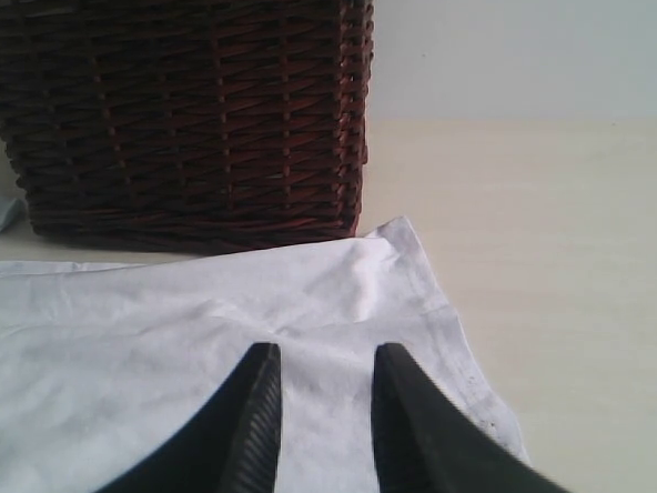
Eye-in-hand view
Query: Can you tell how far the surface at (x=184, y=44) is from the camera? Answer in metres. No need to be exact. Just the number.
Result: 0.35
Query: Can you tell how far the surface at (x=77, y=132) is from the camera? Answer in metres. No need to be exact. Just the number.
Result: 0.40
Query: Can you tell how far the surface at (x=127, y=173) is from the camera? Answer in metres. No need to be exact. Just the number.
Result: 0.42
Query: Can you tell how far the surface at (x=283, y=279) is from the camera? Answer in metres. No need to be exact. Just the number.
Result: 0.42
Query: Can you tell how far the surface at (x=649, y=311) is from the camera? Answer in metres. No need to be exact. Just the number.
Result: 0.40
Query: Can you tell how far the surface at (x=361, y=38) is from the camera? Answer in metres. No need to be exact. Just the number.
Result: 0.35
